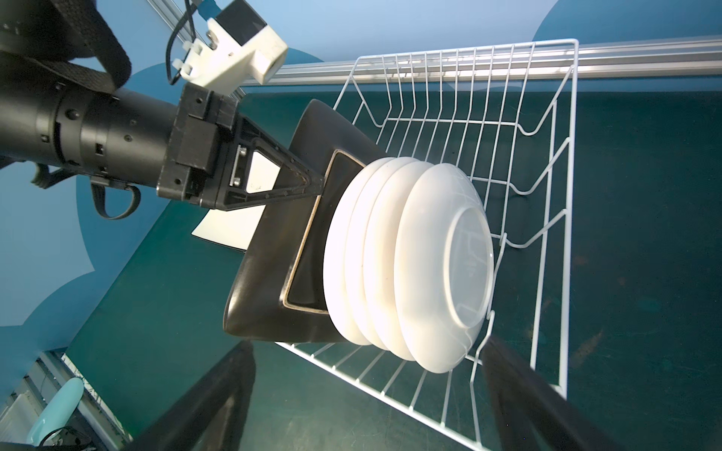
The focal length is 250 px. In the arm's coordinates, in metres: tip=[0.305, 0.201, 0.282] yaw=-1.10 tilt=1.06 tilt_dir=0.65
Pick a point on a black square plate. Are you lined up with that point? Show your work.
Black square plate: at (265, 281)
Spot straight below the gripper: (413, 364)
Offset right in the image ≈ -0.108 m
Offset up in the image ≈ 0.056 m
Image right, in the arm's axes = (cos(yaw), sin(yaw)) = (cos(-1.10), sin(-1.10)) = (0.454, -0.891)
Image up, in the arm's axes = (-sin(yaw), cos(yaw)) = (0.891, 0.454)
Move = offset right · image right + offset up · image up = -0.108 · (0.454, -0.891) + 0.056 · (0.891, 0.454) = (0.001, 0.122) m
Goal = tip + move = (0.305, 0.201) + (0.001, 0.122) = (0.306, 0.323) m
Distance to move = √(0.001² + 0.122²) = 0.122 m
Lined up (within 0.02 m)? 0.122 ≥ 0.02, so no
